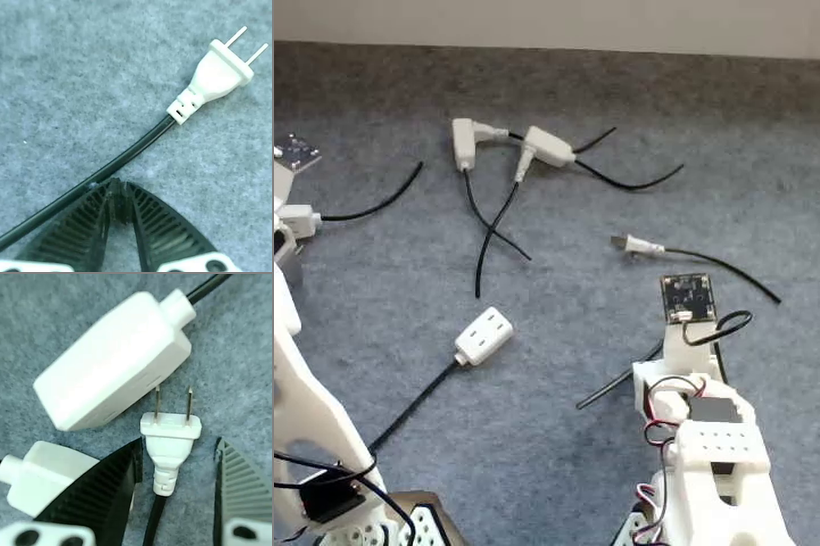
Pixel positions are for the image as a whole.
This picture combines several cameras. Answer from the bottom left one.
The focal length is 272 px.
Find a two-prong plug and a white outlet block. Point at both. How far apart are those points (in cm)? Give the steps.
Two-prong plug: at (171, 436), depth ≈ 12.7 cm
White outlet block: at (113, 359), depth ≈ 10.3 cm
Offset across the image ≈ 3.9 cm
Depth offset = 12.7 - 10.3 = 2.4 cm
Distance = √(offset across the image² + depth offset²) = √(3.9² + 2.4²) = 4.6 cm
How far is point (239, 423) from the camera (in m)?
0.132
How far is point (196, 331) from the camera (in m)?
0.122
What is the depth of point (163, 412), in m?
0.135
